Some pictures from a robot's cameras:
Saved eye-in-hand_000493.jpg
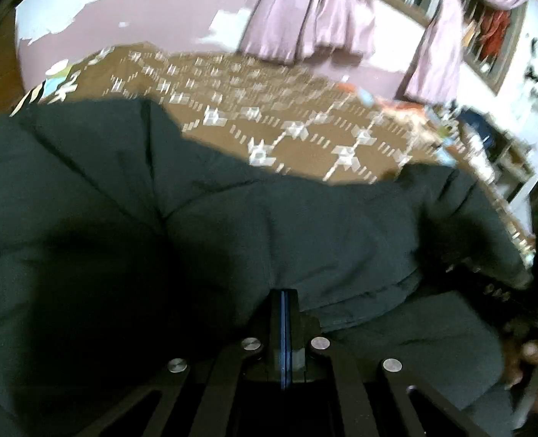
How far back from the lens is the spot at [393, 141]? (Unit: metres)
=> ~0.305 m
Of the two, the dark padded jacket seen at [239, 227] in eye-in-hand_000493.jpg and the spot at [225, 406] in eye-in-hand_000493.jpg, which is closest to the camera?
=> the spot at [225, 406] in eye-in-hand_000493.jpg
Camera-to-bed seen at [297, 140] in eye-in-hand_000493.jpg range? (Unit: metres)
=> ~0.269 m
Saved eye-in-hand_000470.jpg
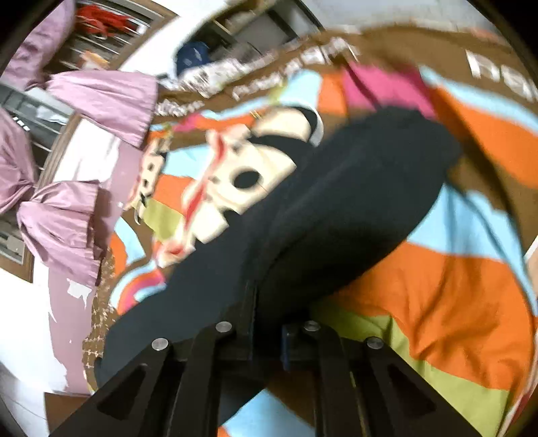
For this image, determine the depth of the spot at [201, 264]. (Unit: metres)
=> ~0.192 m
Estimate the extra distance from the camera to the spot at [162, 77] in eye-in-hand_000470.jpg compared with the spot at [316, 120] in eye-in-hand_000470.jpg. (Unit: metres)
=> ~0.464 m
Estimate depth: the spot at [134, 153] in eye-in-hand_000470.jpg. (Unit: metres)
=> ~0.822 m
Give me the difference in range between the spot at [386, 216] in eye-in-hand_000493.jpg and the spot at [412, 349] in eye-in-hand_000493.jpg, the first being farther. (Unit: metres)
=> ~0.066 m
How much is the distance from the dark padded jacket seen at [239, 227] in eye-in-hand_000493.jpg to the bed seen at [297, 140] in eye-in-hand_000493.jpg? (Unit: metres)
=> ~0.189 m
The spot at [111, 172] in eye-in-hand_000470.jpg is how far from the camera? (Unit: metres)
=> ~0.764 m
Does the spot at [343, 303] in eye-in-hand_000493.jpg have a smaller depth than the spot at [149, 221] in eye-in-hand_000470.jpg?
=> yes
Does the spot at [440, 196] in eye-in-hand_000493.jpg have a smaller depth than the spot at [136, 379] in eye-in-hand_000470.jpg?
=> no
